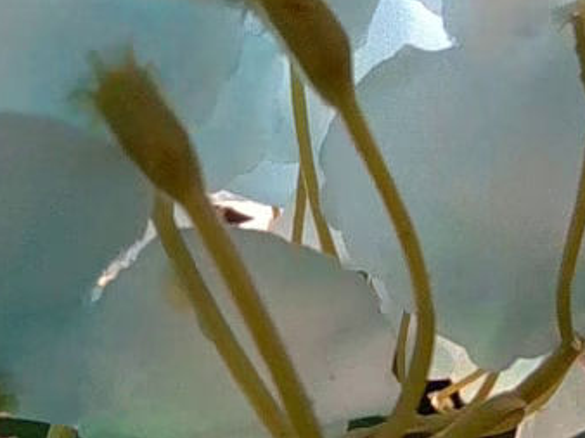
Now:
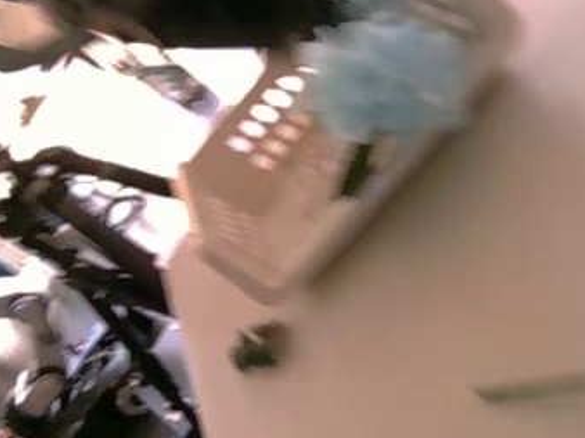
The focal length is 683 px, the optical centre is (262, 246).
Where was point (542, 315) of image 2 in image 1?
out of view
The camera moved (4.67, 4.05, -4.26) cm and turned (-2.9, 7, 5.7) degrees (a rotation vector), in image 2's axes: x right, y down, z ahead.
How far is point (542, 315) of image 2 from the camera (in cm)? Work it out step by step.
In image 1: out of view, so can't triangulate
Estimated depth ≈ 46.6 cm
